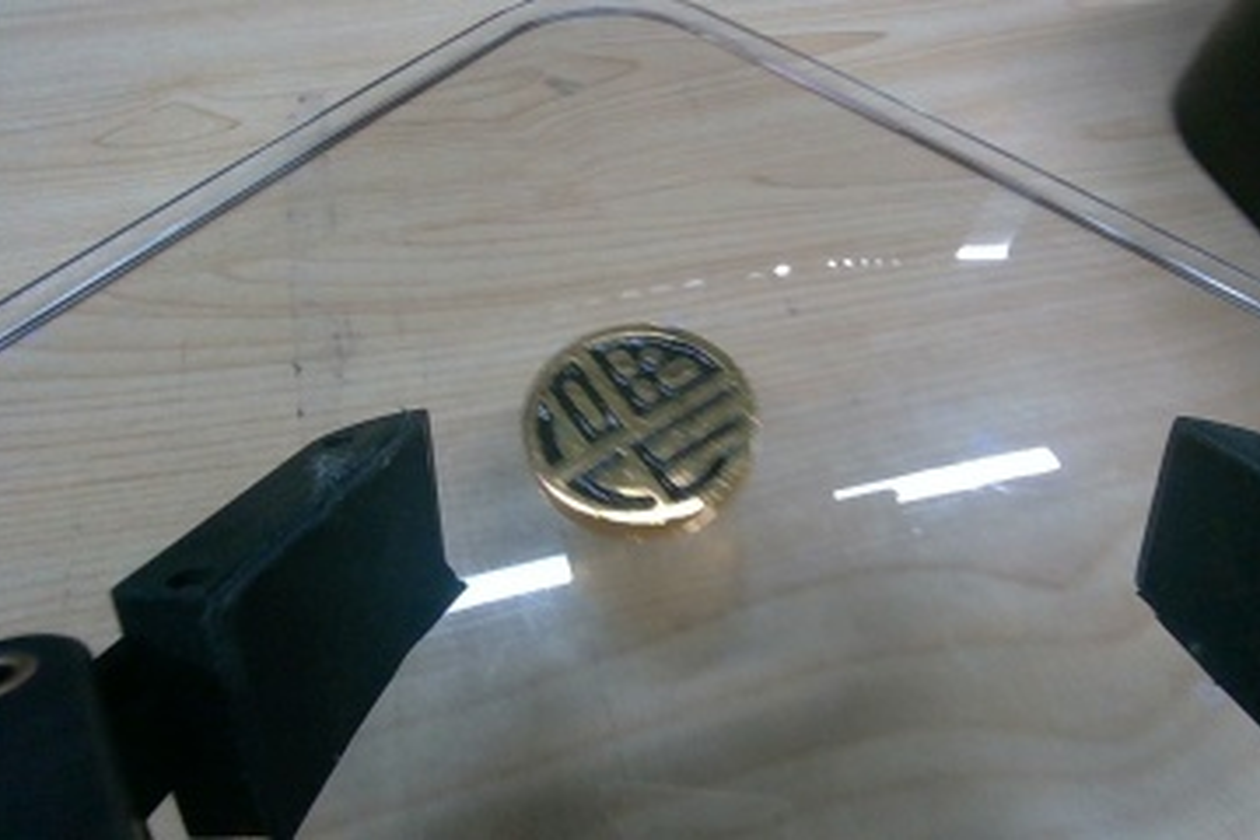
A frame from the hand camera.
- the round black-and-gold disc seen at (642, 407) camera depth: 0.108 meters
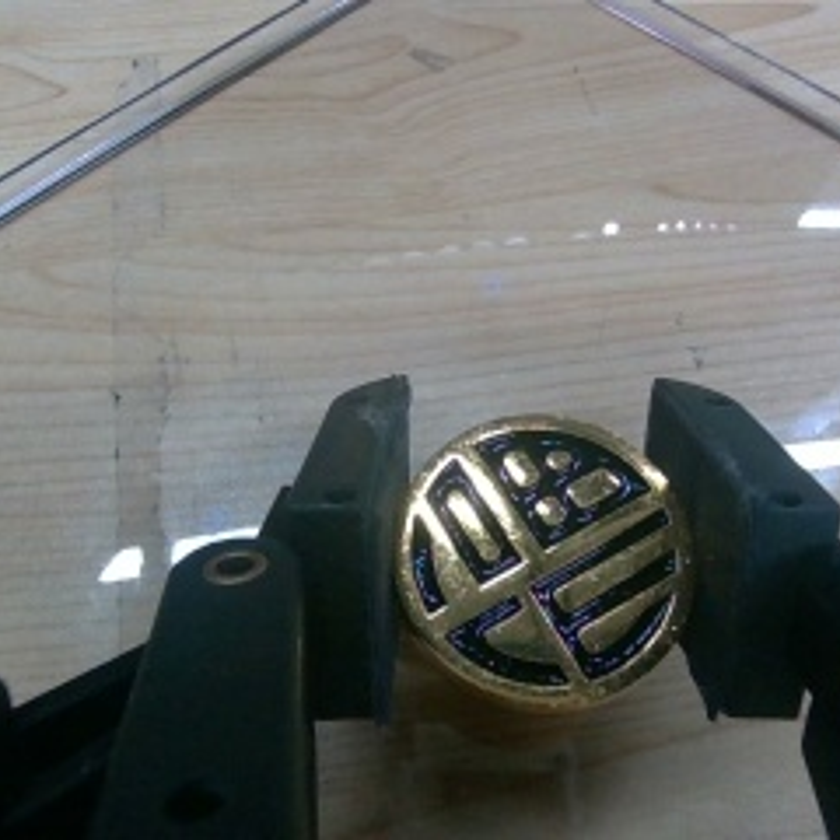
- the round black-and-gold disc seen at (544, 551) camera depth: 0.079 meters
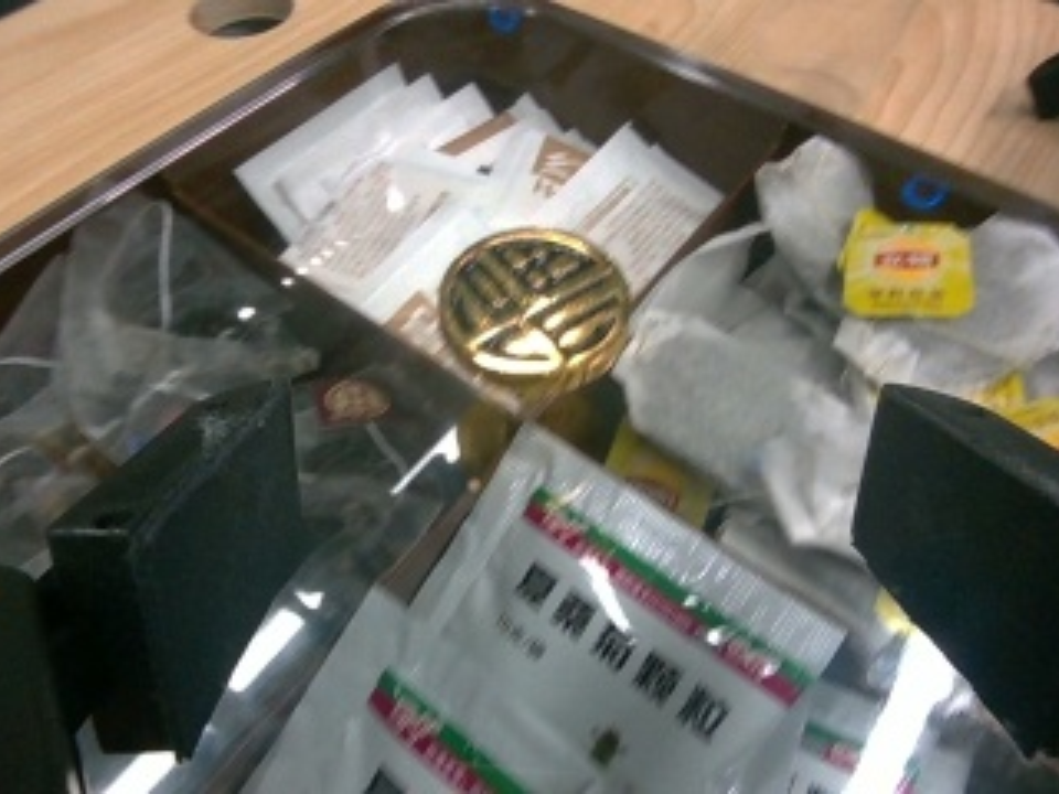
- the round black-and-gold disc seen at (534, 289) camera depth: 0.122 meters
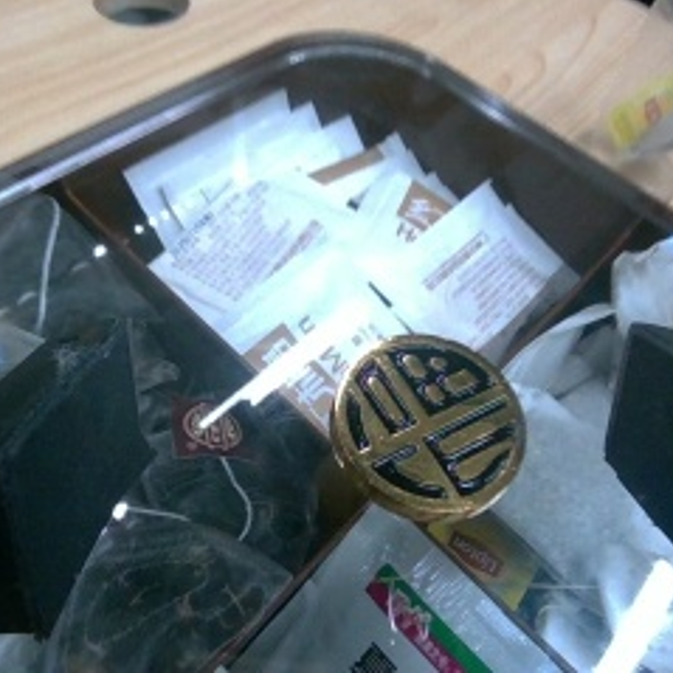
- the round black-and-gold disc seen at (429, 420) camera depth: 0.101 meters
